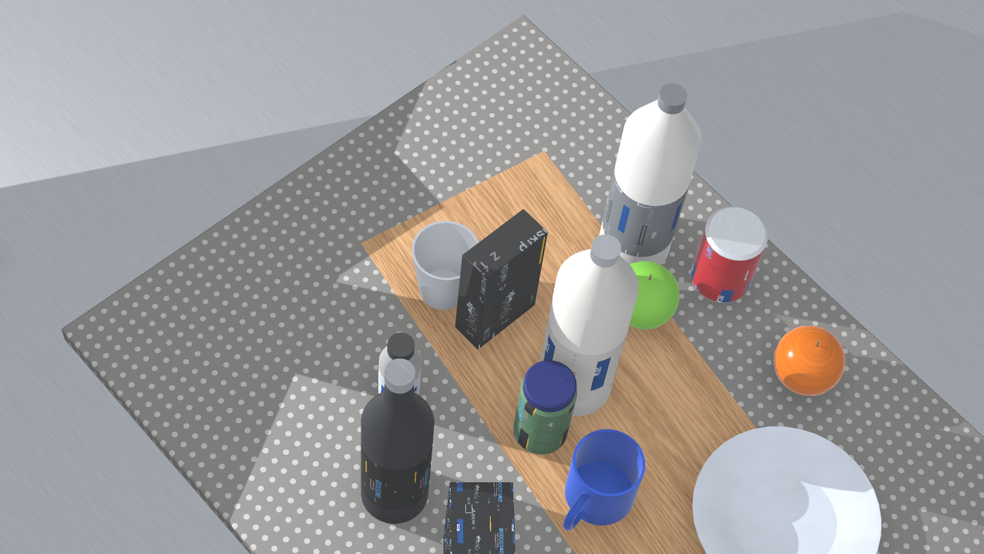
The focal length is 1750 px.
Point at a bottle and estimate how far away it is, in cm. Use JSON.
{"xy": [396, 448], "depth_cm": 178.1}
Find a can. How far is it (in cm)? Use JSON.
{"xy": [729, 254], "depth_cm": 202.3}
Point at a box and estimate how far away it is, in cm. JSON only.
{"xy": [500, 278], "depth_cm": 194.6}
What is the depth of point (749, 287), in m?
2.121
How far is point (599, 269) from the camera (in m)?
1.792
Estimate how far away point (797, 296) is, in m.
2.129
